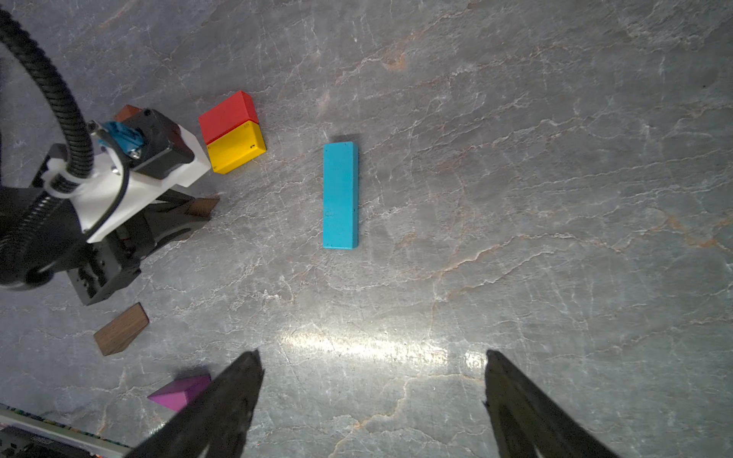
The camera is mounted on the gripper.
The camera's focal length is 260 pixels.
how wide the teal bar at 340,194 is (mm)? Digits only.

32

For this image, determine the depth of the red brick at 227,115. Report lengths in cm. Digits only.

25.9

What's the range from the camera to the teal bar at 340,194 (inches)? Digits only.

9.1

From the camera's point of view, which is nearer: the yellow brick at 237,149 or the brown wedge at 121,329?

yellow brick

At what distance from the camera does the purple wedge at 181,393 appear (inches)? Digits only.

10.5

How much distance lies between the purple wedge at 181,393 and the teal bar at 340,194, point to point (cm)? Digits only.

25.7

